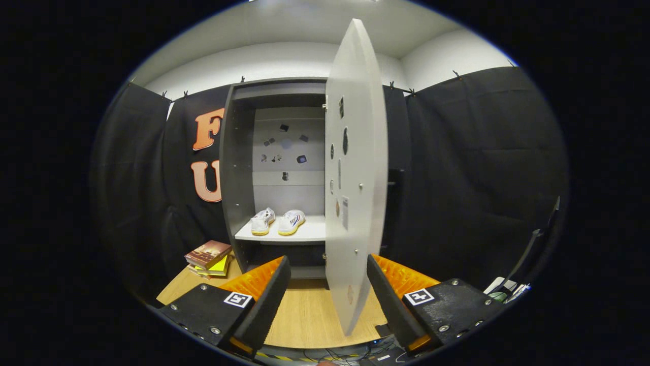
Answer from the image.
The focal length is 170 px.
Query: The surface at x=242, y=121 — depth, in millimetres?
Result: about 562 mm
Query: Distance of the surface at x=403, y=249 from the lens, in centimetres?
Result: about 113.2 cm
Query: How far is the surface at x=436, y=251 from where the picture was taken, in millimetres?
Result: about 847 mm
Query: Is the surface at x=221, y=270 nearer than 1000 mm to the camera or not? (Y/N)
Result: Y
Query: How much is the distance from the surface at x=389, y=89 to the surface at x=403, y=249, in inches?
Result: about 56.4 in
